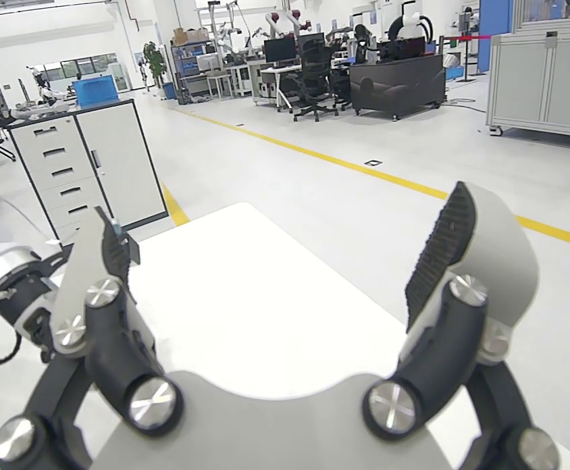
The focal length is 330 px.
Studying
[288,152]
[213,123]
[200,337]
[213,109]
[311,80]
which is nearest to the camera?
[200,337]

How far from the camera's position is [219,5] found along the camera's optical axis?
6057mm

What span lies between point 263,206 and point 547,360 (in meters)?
1.855

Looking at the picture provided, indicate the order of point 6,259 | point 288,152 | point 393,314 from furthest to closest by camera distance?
point 288,152
point 393,314
point 6,259

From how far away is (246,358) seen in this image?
458 mm

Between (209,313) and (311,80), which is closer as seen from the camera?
(209,313)

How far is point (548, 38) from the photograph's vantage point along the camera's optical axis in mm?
2214

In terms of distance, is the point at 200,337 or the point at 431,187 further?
the point at 431,187

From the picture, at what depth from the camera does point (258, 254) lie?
0.661 meters

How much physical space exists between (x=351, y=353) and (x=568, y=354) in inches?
45.86

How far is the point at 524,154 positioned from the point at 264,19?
6.440 metres

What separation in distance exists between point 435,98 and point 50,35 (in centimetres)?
767.5

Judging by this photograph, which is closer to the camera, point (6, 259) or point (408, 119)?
point (6, 259)

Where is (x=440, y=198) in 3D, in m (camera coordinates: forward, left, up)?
(2.180, -1.038, 0.246)

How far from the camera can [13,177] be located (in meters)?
3.956

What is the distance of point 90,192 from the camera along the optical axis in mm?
2169

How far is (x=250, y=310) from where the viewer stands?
0.534 m

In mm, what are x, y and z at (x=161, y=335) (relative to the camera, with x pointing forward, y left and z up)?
(516, 191, -156)

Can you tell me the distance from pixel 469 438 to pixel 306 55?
5204 mm

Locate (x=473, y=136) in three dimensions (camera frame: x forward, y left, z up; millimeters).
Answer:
(3052, -1813, 942)

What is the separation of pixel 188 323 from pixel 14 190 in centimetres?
429.2

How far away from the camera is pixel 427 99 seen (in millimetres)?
4116

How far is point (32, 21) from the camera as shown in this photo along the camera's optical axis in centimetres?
562.1
